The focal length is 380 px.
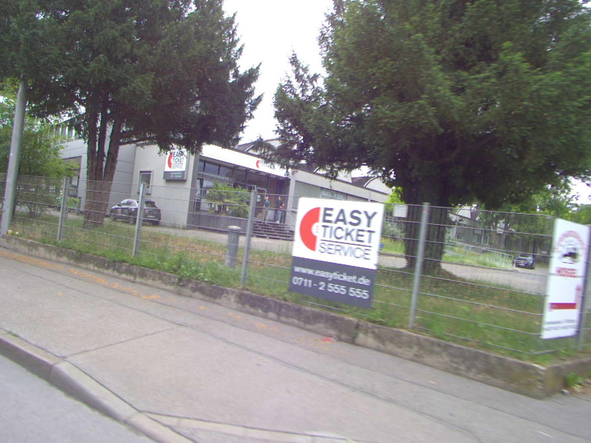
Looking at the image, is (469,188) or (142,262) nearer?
(142,262)

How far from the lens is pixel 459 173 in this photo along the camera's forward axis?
8271 mm

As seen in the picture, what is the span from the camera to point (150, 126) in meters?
11.3

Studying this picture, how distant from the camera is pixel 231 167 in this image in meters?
26.2

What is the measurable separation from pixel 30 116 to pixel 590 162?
47.9 ft

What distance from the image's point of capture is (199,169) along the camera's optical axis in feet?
91.2

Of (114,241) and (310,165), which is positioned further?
(310,165)

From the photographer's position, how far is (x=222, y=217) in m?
22.0

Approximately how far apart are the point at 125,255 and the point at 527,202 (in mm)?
8973

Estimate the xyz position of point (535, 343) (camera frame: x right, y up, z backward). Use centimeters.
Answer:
(277, -137, -455)

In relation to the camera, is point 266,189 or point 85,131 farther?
point 266,189

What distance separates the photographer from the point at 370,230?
4.96 m

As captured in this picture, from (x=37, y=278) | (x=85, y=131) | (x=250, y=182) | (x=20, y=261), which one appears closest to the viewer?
(x=37, y=278)

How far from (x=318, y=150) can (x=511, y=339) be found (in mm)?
5118

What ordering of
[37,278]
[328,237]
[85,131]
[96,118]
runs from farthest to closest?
[85,131] → [96,118] → [37,278] → [328,237]

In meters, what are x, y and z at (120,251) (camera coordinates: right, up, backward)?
(-3.45, -0.57, -7.22)

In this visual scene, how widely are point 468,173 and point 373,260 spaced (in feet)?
20.6

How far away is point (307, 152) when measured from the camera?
1159cm

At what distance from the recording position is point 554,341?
4784mm

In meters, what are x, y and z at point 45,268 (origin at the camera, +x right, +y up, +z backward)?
(-4.89, -0.88, -7.07)

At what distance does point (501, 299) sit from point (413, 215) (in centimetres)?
265

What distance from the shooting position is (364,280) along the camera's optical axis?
490cm

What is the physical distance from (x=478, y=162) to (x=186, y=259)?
676 centimetres
